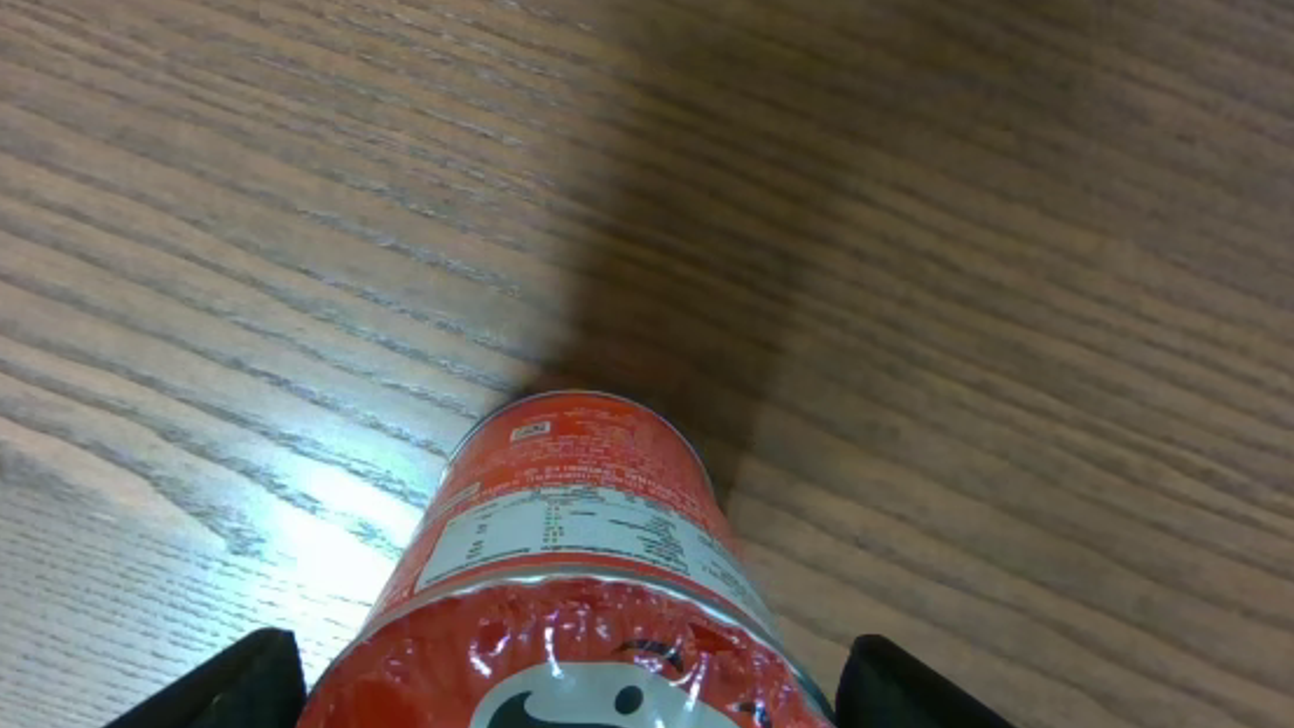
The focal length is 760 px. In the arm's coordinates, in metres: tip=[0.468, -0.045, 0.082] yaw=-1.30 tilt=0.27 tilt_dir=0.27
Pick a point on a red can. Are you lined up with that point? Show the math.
Red can: at (567, 687)
Going straight down, the gripper lands at: (557, 672)
Gap right in the picture ≈ 0.002 m
Gap up in the picture ≈ 0.003 m
Picture right, in the arm's axes = (cos(yaw), sin(yaw)) = (cos(-1.30), sin(-1.30)) = (0.267, -0.964)
Picture up, in the arm's axes = (-sin(yaw), cos(yaw)) = (0.964, 0.267)
Move = gap right × picture right + gap up × picture up = 0.002 × (0.267, -0.964) + 0.003 × (0.964, 0.267) = (0.003, -0.001) m
Target = tip + move = (0.468, -0.045) + (0.003, -0.001) = (0.471, -0.046) m
Distance to move = √(0.003² + (-0.001)²) = 0.003 m
Lined up (within 0.02 m)? 0.003 < 0.02, so yes
